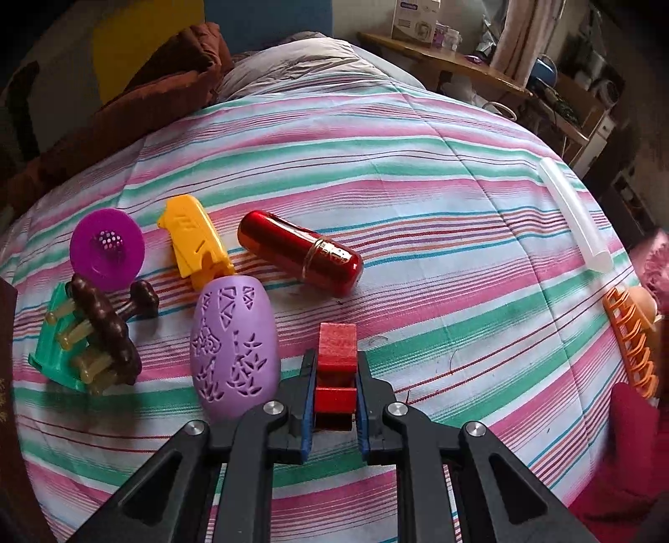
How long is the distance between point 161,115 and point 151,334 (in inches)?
10.21

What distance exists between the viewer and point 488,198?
0.612ft

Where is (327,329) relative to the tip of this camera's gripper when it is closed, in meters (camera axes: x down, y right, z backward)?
(-0.021, -0.003, 0.020)

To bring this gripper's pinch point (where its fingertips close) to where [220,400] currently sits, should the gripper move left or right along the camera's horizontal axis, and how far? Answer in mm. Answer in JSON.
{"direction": "left", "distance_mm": 46}

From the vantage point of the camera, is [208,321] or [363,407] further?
[208,321]

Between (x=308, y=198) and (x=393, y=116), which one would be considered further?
(x=393, y=116)

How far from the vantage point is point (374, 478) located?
0.317 feet

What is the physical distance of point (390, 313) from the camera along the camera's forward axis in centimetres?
13.6

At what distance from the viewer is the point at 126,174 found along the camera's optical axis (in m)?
0.182

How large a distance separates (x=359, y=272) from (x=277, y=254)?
0.140 ft

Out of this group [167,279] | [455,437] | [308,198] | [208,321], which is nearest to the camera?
[455,437]

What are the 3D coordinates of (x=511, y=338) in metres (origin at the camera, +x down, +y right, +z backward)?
(0.029, 0.111, -0.131)

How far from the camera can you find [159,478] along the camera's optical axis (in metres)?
0.044

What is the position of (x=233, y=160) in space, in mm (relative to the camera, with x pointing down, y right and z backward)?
(-112, -85, -187)

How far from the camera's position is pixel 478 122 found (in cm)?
26.5

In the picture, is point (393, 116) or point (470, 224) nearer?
point (470, 224)

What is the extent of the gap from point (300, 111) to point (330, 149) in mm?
89

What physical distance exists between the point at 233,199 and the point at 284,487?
0.598 feet

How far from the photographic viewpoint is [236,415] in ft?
0.288

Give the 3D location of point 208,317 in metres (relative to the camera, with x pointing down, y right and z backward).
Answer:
(0.011, -0.055, -0.105)

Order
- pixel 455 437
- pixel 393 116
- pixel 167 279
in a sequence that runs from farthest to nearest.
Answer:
pixel 393 116
pixel 167 279
pixel 455 437

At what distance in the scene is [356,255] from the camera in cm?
12.8

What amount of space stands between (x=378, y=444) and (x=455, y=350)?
0.271 feet

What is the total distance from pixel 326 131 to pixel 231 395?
23.0 cm

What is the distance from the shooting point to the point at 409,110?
0.248 m

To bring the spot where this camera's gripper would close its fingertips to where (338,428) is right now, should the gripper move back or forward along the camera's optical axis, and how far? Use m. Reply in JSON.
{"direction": "back", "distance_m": 0.031}

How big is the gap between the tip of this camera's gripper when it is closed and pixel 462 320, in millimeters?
77
